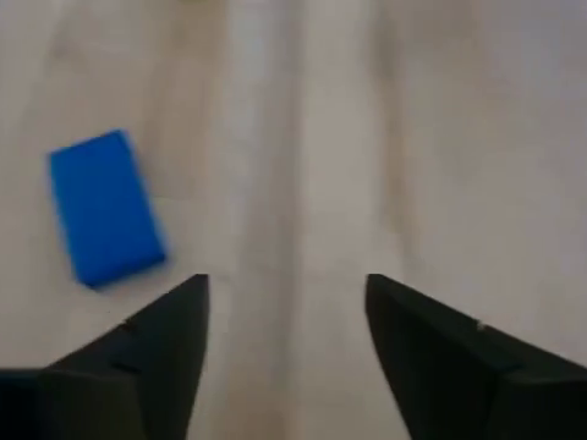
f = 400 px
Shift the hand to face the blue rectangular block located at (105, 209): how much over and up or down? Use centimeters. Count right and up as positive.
(-6.6, 0.7)

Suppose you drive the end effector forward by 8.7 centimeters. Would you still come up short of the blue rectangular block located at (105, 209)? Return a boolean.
false

